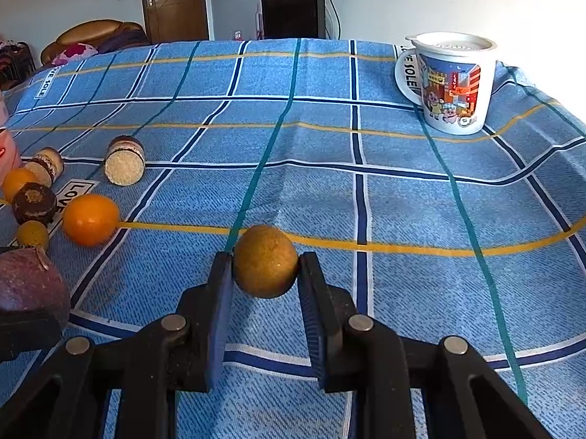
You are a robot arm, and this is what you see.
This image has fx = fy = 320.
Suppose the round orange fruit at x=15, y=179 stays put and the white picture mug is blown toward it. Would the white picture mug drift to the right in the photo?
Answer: no
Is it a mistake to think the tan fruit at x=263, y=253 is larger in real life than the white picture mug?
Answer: yes
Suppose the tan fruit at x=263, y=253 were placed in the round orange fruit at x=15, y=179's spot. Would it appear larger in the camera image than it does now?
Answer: no
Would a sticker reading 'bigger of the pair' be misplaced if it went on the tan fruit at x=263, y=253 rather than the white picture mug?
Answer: yes
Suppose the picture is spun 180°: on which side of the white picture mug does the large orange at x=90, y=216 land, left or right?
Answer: right
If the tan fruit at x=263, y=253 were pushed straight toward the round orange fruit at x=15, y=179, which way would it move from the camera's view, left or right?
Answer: left
